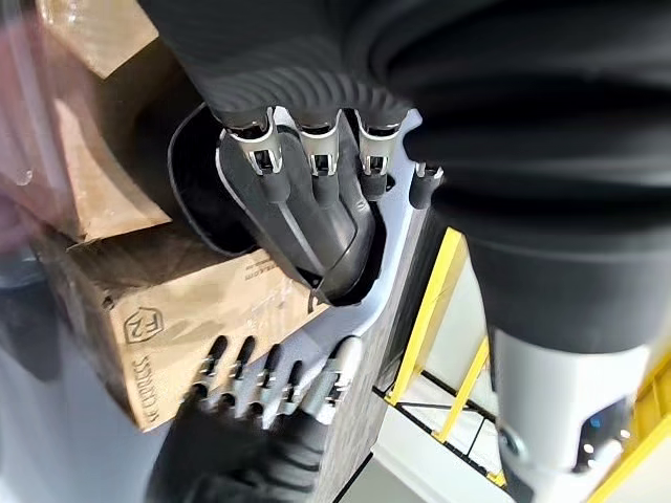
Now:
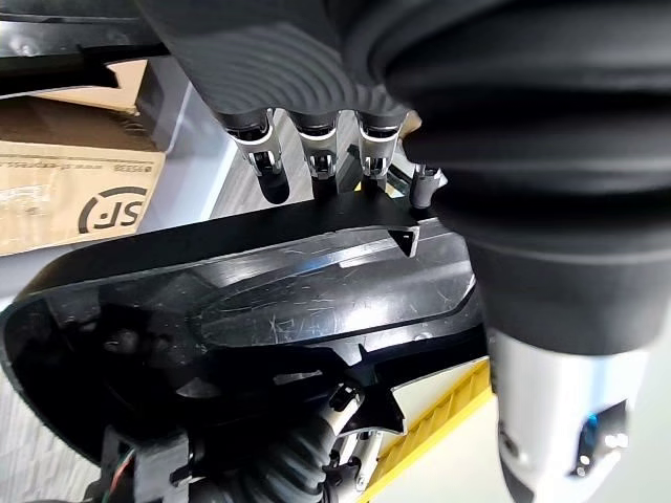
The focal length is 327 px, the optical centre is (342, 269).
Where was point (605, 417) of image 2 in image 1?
on the gripper
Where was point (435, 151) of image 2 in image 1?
on the gripper
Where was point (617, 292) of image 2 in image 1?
on the gripper
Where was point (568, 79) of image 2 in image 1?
on the gripper
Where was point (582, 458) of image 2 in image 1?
on the gripper
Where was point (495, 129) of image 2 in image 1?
on the gripper
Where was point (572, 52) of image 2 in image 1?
on the gripper
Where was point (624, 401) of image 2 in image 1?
on the gripper
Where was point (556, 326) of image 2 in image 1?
on the gripper
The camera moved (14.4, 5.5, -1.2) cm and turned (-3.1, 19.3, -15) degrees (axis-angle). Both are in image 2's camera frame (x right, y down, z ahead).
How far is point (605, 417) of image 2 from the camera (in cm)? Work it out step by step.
In image 1: it moves with the camera, so can't triangulate
Depth by eye ≈ 6.5 cm
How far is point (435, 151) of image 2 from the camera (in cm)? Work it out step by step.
In image 1: it moves with the camera, so can't triangulate
Depth by eye ≈ 6.1 cm
